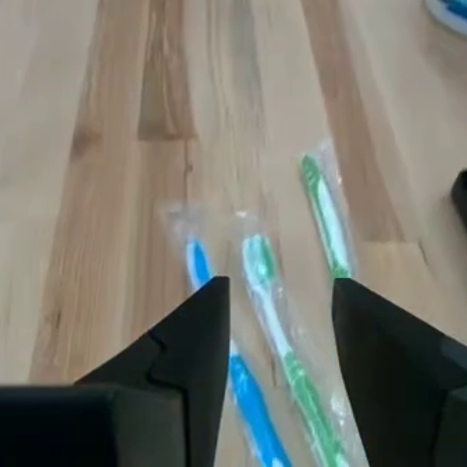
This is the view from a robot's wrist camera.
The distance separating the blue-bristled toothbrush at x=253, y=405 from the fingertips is 12.5 centimeters.
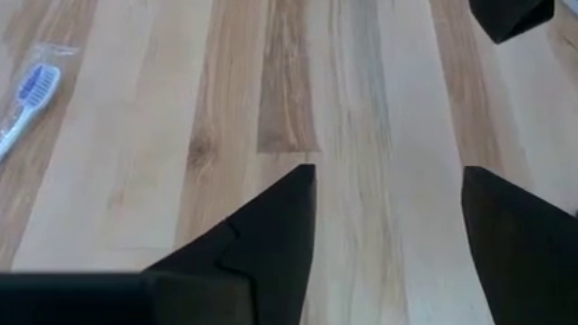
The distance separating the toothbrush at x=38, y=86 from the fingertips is 28.4 centimeters.
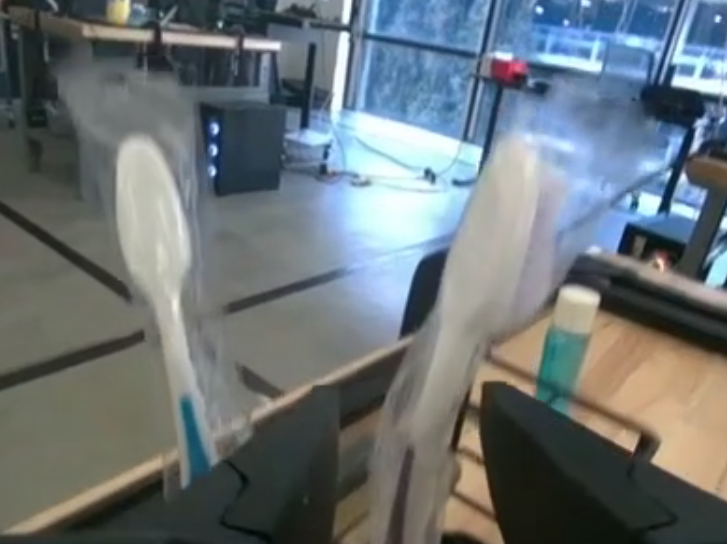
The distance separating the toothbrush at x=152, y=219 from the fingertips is 6.2 centimeters.
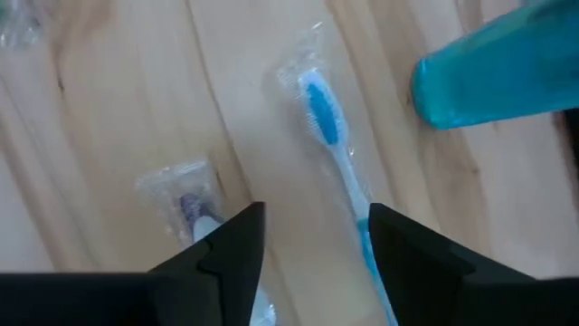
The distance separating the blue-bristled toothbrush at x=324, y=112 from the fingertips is 4.4 centimeters.
